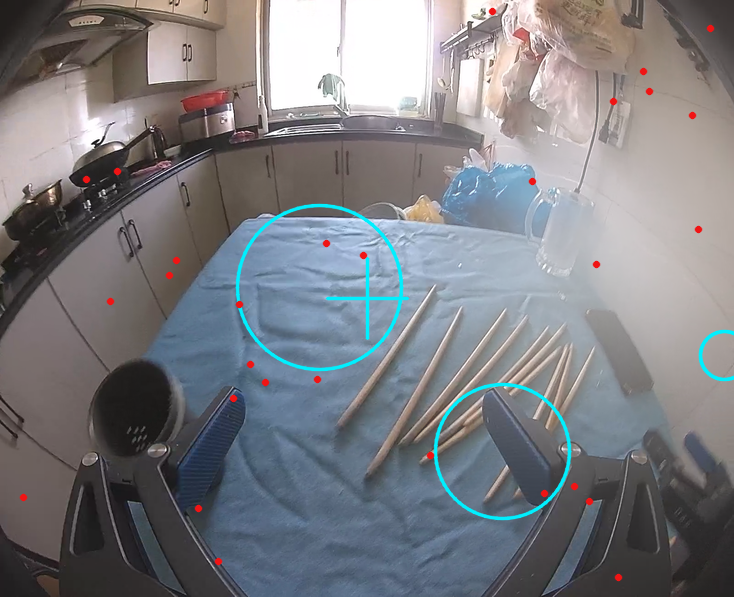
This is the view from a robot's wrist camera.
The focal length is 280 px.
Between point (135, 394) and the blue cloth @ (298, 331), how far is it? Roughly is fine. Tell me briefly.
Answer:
The distance is about 19 centimetres.
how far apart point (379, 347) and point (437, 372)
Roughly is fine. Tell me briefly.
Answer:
Roughly 7 centimetres.
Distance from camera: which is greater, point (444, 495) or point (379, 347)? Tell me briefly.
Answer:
Point (379, 347), I'd say.
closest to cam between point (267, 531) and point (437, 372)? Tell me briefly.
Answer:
Point (267, 531), it seems.
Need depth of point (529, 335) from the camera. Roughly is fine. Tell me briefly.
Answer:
Somewhere near 32 centimetres.
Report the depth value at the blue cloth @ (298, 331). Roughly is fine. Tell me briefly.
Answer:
It's 31 centimetres away.
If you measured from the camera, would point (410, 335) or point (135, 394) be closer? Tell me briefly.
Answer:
Point (135, 394) is closer to the camera.
